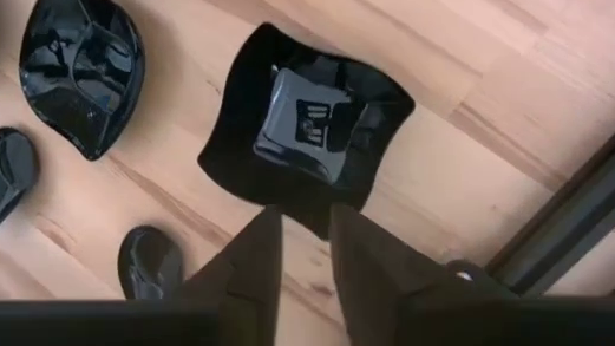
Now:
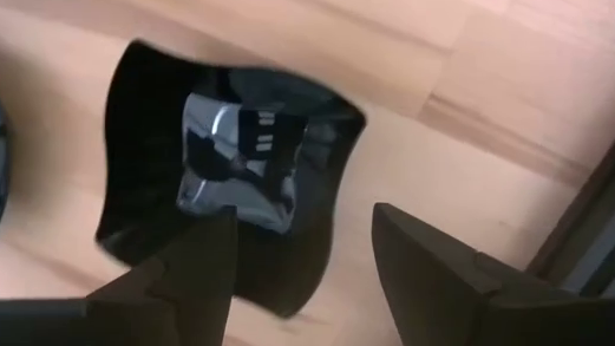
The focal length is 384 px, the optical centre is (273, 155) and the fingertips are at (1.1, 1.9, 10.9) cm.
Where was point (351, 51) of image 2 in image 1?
[409, 60]
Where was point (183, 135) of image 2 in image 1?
[271, 98]
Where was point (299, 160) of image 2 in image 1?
[354, 133]
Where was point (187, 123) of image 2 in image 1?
[277, 90]
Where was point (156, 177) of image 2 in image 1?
[242, 128]
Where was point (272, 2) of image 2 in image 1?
[358, 13]
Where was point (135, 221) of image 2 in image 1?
[222, 156]
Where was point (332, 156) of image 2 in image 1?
[379, 134]
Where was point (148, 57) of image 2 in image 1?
[270, 34]
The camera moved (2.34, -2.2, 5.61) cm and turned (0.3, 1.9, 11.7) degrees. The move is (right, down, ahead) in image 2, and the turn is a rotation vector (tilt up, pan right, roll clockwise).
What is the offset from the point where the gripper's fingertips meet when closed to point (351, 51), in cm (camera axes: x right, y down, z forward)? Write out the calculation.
In image 1: (409, 60)
Lens distortion: small
With the camera's turn undone = (409, 60) rotated by (-0.3, -1.9, -11.7) degrees = (373, 39)
Parallax in x = 373 − 351 = 22 px
Pixels from centre = 373 − 273 = 100 px
Depth = (focal length × move right − pixels from centre × move ahead) ÷ parallax = (384 × 2.34 − 100 × 5.61) ÷ 22 = (898.56 − 561) ÷ 22 = 337.56 ÷ 22 = 15.3 cm
Right of the camera = (x − centre x) × depth ÷ focal length = (351 − 273) × 15.3 ÷ 384 = 3.1 cm
Down from the camera = (y − centre y) × depth ÷ focal length = (51 − 155) × 15.3 ÷ 384 = -4.1 cm
Offset = (right, down, depth) − fingertips = (3.1, -4.1, 15.3) − (1.1, 1.9, 10.9) = (2.0, -6.0, 4.4) cm
Would the fingertips close on that exact spot? no
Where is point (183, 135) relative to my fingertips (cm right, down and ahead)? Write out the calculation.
In image 1: (271, 98)
Lens distortion: small
With the camera's turn undone = (271, 98) rotated by (-0.3, -1.9, -11.7) degrees = (247, 103)
Parallax in x = 247 − 183 = 64 px
Pixels from centre = 247 − 273 = -26 px
Depth = (focal length × move right − pixels from centre × move ahead) ÷ parallax = (384 × 2.34 − (-26) × 5.61) ÷ 64 = (898.56 − (-145.86)) ÷ 64 = 1044.42 ÷ 64 = 16.3 cm
Right of the camera = (x − centre x) × depth ÷ focal length = (183 − 273) × 16.3 ÷ 384 = -3.8 cm
Down from the camera = (y − centre y) × depth ÷ focal length = (135 − 155) × 16.3 ÷ 384 = -0.8 cm
Offset = (right, down, depth) − fingertips = (-3.8, -0.8, 16.3) − (1.1, 1.9, 10.9) = (-4.9, -2.7, 5.4) cm
Would the fingertips close on that exact spot? no
